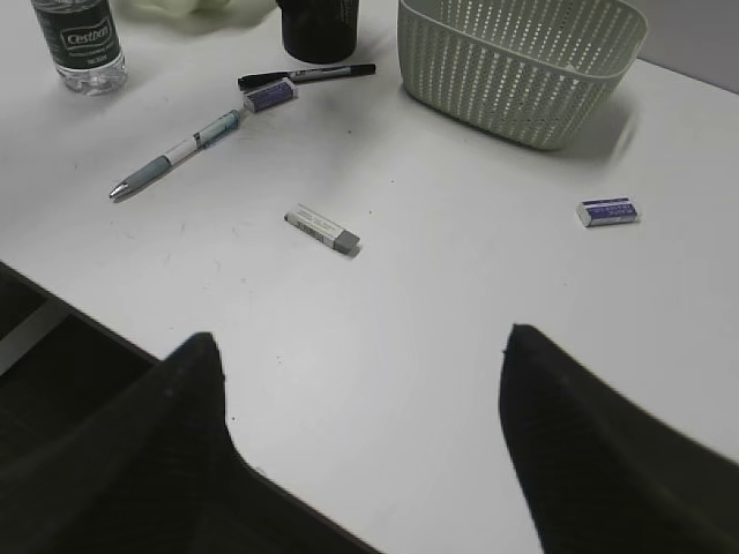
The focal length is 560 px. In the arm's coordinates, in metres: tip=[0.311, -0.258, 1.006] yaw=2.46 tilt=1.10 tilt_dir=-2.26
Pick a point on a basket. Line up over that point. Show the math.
Basket: at (520, 64)
Where the gripper would land: below the picture
Error right in the picture ≈ 0.130 m
Error up in the picture ≈ 0.338 m
Picture right, in the arm's axes = (cos(yaw), sin(yaw)) = (cos(2.46), sin(2.46)) = (-0.777, 0.630)
Picture up, in the arm's axes = (-sin(yaw), cos(yaw)) = (-0.630, -0.777)
Move = error right × picture right + error up × picture up = 0.130 × (-0.777, 0.630) + 0.338 × (-0.630, -0.777) = (-0.314, -0.181) m
New position = tip + move = (0.311, -0.258) + (-0.314, -0.181) = (-0.003, -0.439) m
Distance to move = √((-0.314)² + (-0.181)²) = 0.362 m
Lined up before the move (within 0.02 m)? 0.362 ≥ 0.02, so no
